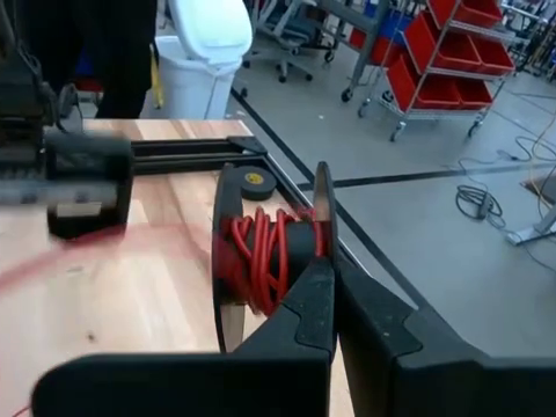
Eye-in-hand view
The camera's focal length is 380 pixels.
I want to know how far pixel (351, 94) is from the camera. Report lengths in m.
3.53 metres
Tell me the distance from the viewpoint to pixel (284, 79). Report lengths in m.
3.50 metres
Camera-to-pixel (338, 48) range in m?
4.58 metres
please estimate depth for pixel (13, 277)
Report lengths in m.
0.41 metres
What depth would a depth sensor at the camera report for pixel (168, 248) in m?
0.50 metres
What's the distance to pixel (371, 55) from the camera position in m?
3.32 metres
How much distance separates the camera from pixel (145, 345) in m?
0.39 metres
